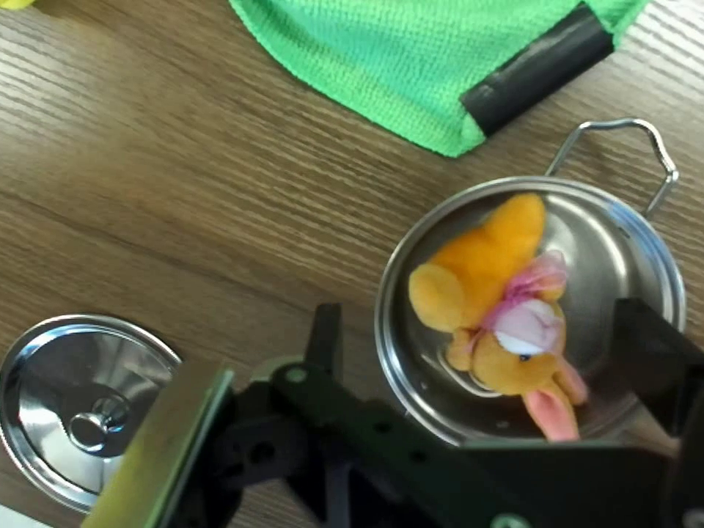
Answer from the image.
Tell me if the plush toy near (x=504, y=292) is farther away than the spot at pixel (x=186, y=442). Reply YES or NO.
YES
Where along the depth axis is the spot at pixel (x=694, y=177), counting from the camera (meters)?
0.186 meters
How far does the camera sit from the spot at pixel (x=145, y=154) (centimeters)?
21.7 centimeters
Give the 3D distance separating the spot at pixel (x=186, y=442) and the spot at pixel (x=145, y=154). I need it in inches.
6.0 inches
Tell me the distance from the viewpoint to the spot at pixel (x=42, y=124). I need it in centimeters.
22.2 centimeters
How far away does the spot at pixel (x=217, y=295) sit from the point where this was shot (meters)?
0.227 meters
